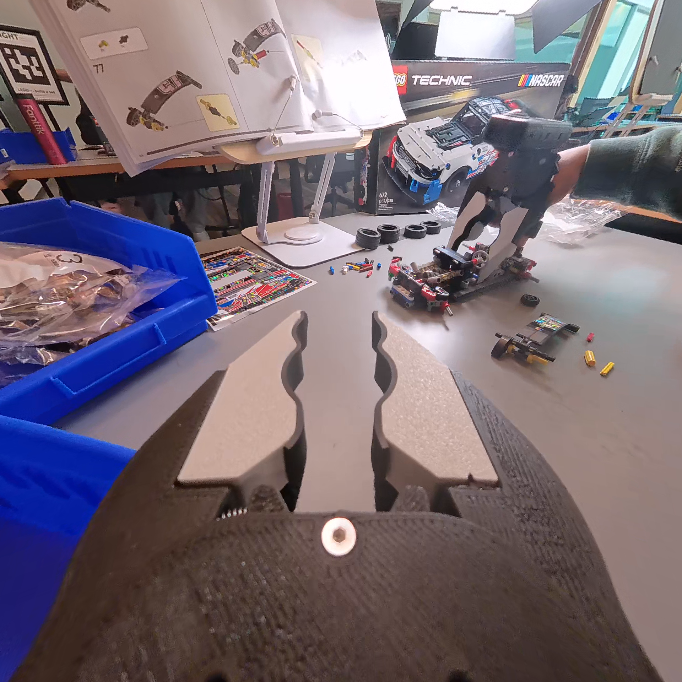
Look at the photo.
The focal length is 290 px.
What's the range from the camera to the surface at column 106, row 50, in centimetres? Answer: Around 27.4 cm
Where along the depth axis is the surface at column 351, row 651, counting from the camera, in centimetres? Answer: Around 3.9 cm
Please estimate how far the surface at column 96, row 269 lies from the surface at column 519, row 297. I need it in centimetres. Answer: Around 50.4 cm
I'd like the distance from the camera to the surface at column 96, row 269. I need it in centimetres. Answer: Around 29.7 cm
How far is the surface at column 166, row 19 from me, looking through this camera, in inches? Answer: Around 11.2 in
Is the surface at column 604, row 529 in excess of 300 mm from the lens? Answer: No
